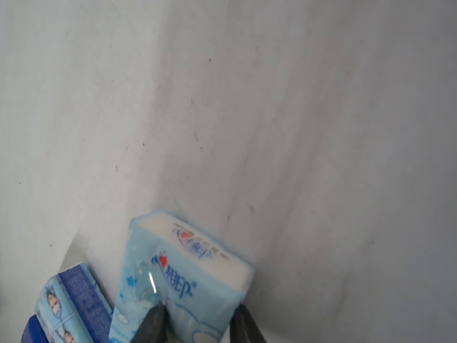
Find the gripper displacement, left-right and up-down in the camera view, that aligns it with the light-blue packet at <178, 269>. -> 0.3 in left, 1.1 in up
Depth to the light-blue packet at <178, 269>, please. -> 3.2 in
